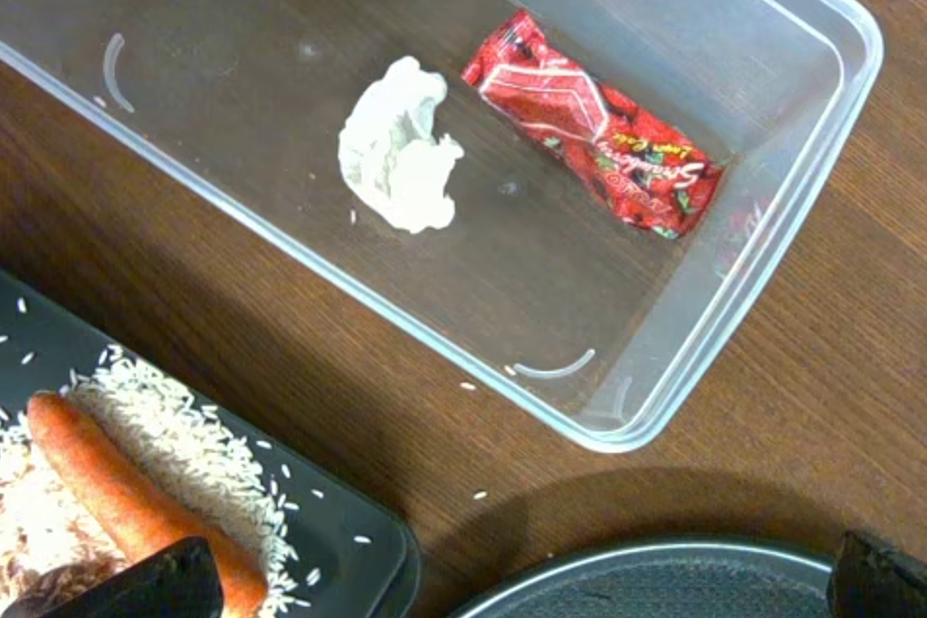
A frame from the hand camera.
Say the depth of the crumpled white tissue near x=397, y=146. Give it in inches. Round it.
About 11 in.
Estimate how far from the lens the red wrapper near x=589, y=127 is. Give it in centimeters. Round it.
The depth is 30 cm.
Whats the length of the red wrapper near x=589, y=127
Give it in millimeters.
Looks like 136 mm.
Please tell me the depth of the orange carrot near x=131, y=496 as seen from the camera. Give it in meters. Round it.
It's about 0.25 m away.
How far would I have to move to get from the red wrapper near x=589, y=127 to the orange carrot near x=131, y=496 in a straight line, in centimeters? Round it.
About 26 cm.
